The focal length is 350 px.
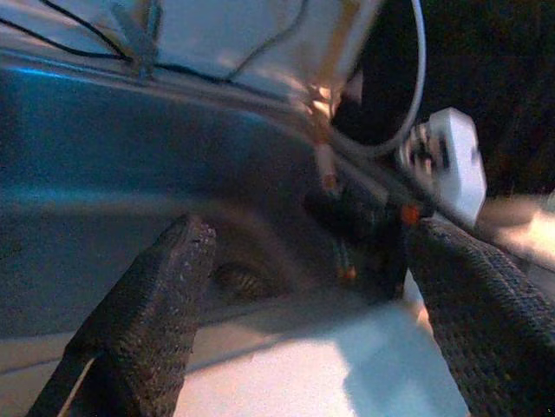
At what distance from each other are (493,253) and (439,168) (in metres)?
0.144

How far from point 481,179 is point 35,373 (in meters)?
0.234

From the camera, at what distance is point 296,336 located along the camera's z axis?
0.179 meters

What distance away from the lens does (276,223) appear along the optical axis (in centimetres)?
55.8

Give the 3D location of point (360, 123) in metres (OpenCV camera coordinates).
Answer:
(0.126, -0.131, 0.549)

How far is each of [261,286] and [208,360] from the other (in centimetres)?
36.0

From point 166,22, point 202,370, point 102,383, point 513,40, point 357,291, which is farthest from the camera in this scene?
point 166,22

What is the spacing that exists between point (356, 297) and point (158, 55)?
44.2 cm

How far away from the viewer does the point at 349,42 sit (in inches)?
23.23

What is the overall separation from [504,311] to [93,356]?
7.1 centimetres

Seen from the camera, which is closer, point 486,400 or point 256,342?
point 486,400

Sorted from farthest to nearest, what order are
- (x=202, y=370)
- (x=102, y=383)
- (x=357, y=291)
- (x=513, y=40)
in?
(x=513, y=40) → (x=357, y=291) → (x=202, y=370) → (x=102, y=383)

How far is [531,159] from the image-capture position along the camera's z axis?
407 millimetres

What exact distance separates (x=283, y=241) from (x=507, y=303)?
0.492 meters

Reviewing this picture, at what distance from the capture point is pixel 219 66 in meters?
0.543

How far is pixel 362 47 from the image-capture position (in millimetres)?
538

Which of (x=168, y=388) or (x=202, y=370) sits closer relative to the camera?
(x=168, y=388)

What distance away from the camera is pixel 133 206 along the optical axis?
48.6cm

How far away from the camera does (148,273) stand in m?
0.070

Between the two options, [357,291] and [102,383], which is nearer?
[102,383]

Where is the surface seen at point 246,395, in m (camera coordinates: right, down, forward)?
(-0.013, 0.077, 0.145)

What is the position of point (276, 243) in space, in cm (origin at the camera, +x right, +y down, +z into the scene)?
(-0.5, 5.5, 55.5)

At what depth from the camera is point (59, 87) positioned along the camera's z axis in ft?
1.248
